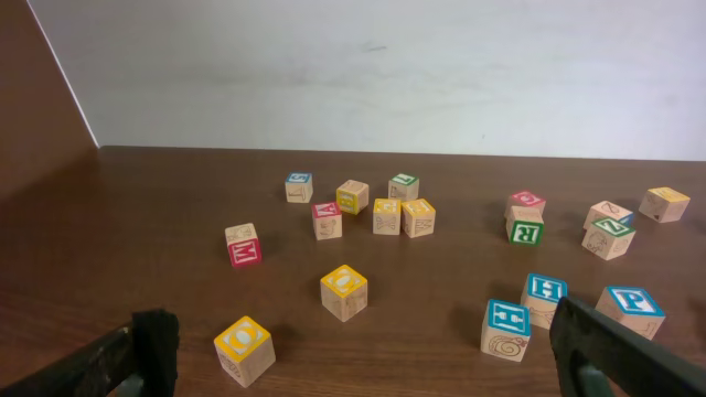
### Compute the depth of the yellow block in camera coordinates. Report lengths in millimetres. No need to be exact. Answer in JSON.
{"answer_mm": 252}

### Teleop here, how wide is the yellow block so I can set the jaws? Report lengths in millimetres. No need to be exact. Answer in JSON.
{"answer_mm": 41}

